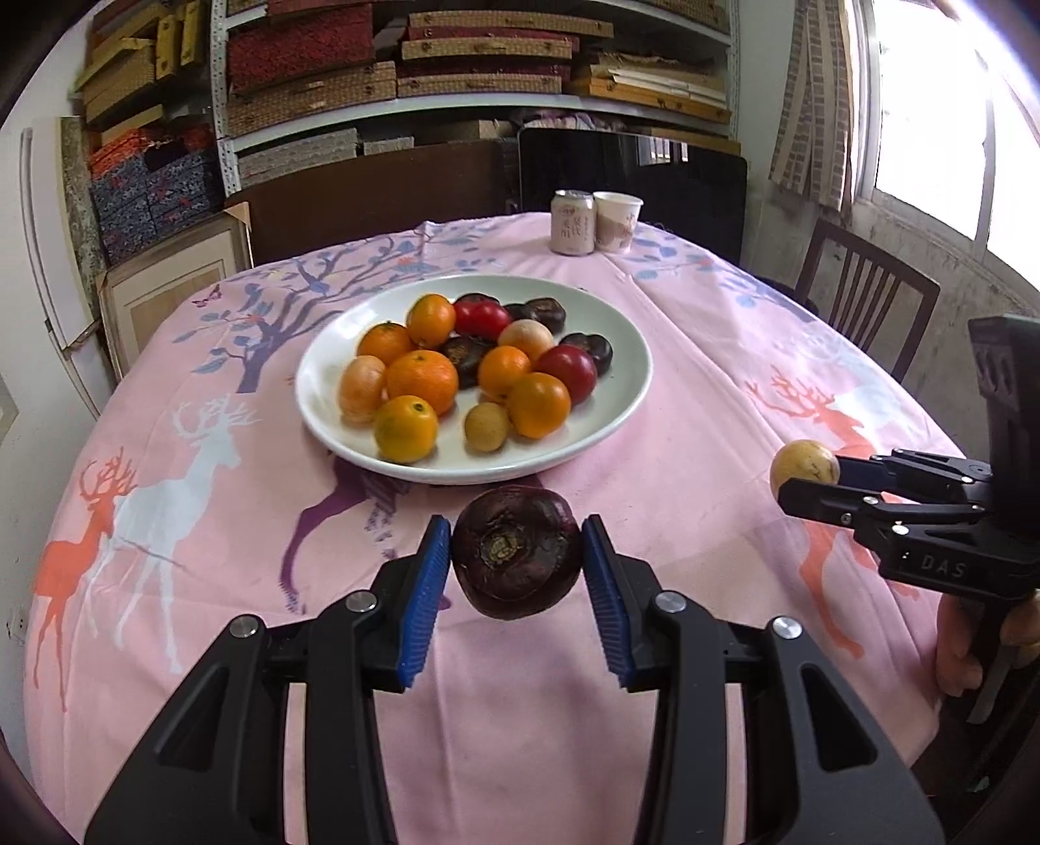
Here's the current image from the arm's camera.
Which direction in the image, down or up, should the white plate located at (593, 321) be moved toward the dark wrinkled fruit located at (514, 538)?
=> down
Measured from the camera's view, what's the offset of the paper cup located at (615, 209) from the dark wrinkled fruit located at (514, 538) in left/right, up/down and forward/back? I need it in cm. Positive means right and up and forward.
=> (14.2, 33.9, 37.1)
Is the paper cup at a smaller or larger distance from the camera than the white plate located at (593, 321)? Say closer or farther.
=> farther
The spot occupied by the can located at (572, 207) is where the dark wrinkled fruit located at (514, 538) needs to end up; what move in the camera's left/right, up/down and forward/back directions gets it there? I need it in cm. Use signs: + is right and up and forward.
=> (7.9, 33.4, 36.5)
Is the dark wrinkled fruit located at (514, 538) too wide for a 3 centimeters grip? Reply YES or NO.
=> YES
